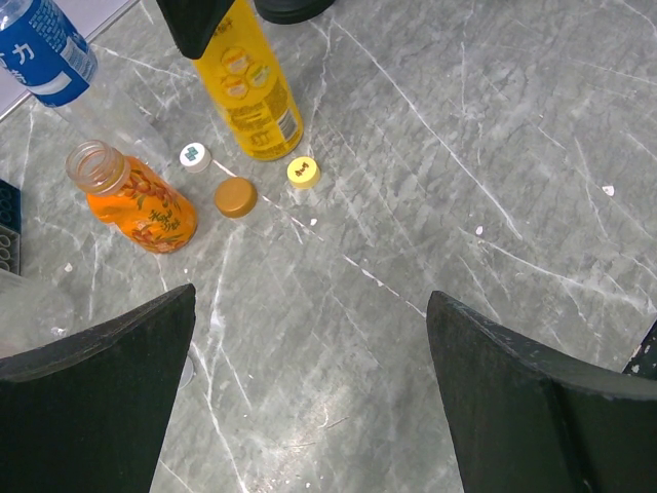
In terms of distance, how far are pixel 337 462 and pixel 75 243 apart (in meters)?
0.340

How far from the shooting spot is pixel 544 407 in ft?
0.223

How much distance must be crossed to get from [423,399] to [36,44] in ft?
1.247

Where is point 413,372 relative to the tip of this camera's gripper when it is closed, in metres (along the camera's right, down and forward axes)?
(0.070, 0.074, 0.149)

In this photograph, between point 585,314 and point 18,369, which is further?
point 585,314

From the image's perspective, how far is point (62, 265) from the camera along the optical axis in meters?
0.410

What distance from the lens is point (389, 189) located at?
0.362 meters

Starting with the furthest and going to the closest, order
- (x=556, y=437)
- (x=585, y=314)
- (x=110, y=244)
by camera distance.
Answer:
1. (x=110, y=244)
2. (x=585, y=314)
3. (x=556, y=437)

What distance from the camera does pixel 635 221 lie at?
0.306 m

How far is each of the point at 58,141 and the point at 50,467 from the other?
52.7 centimetres

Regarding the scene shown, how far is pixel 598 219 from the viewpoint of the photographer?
0.312m

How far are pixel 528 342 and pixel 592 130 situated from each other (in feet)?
1.090

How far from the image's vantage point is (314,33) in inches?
18.23

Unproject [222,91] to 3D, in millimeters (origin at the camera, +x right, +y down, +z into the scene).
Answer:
(-85, -127, 324)

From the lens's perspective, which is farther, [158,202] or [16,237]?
[16,237]

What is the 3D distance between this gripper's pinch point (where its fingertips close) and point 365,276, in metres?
0.190

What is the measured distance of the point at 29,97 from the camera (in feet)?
1.752

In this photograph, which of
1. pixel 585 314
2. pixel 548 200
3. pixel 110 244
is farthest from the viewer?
pixel 110 244

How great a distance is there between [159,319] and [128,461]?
37 millimetres

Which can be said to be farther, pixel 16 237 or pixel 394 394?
pixel 16 237

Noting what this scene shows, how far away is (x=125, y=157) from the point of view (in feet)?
1.043

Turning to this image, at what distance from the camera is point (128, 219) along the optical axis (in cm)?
33.1

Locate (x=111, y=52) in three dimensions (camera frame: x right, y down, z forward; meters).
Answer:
(-0.290, -0.263, 0.533)

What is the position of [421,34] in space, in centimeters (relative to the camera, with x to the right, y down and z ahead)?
(10.1, -23.0, 42.7)

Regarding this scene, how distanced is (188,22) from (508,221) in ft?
0.903

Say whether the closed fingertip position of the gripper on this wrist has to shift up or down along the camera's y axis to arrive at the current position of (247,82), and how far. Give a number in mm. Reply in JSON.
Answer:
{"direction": "up", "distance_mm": 150}

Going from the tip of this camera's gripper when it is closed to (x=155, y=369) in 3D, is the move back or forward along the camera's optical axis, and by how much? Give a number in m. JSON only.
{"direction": "back", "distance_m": 0.036}
